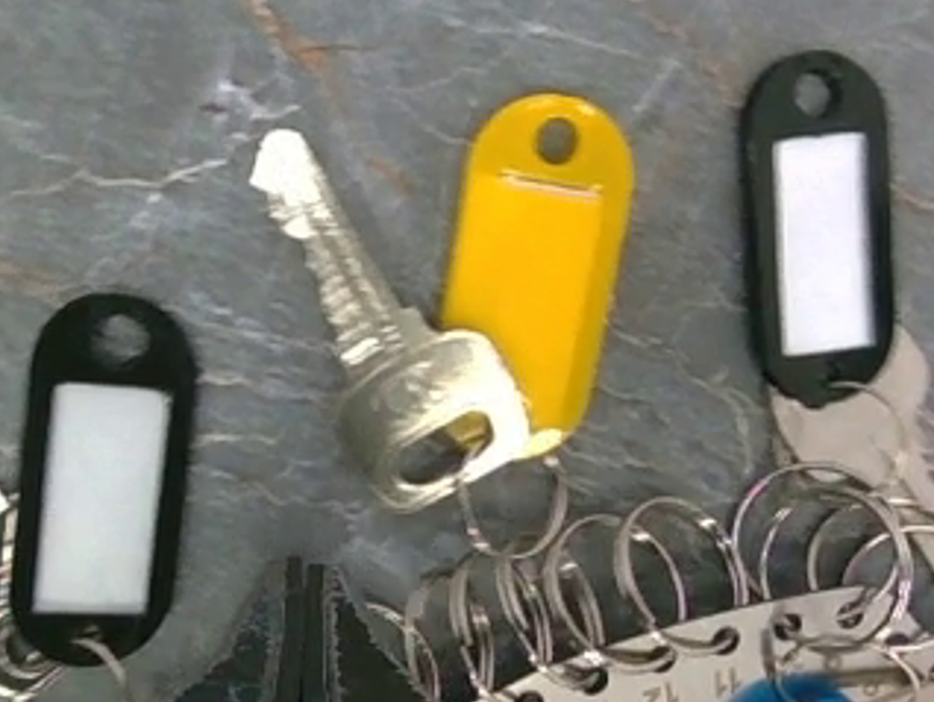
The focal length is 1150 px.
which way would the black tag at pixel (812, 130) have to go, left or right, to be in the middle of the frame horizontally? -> Left
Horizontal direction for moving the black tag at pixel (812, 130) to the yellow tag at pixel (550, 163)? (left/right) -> Left
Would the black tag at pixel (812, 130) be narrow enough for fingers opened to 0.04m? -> Yep
